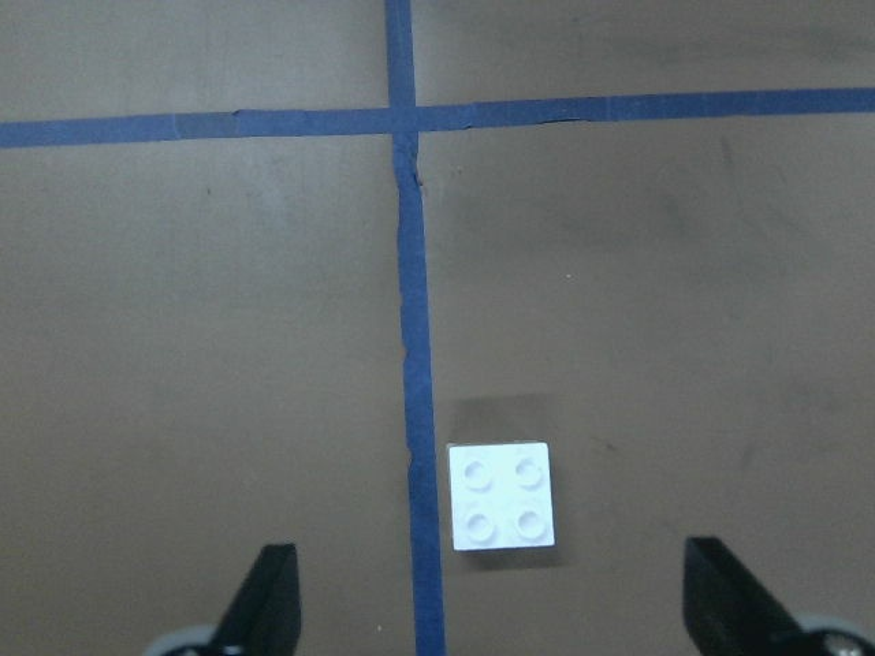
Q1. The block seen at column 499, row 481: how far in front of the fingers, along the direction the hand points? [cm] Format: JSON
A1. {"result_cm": 4.3}

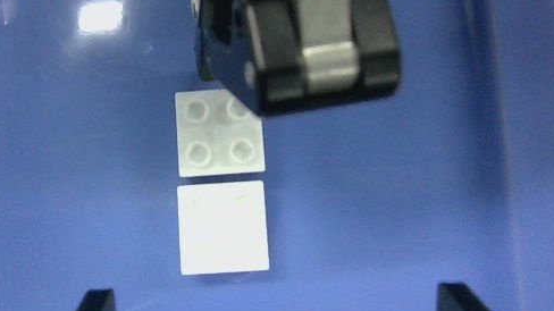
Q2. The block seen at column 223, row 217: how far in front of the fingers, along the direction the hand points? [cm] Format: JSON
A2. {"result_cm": 3.4}

